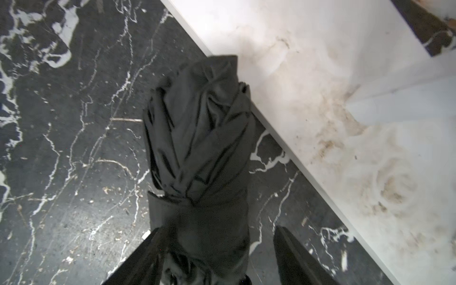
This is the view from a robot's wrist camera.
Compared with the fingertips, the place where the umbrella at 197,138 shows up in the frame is higher.
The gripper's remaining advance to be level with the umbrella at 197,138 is 0.014 m.
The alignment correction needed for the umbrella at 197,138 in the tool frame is 0.013 m left and 0.053 m up.
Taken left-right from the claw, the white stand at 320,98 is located 0.085 m right.
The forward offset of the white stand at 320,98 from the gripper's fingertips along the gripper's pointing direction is 0.079 m.
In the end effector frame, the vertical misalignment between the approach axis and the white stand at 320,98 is 0.059 m up.
